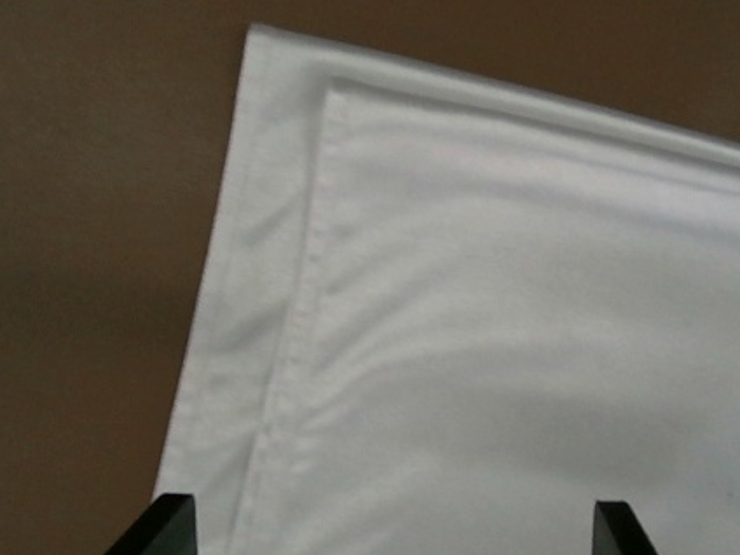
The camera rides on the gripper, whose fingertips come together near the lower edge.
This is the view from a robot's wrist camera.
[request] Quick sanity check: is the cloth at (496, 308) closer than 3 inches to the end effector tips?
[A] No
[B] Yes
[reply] [A] No
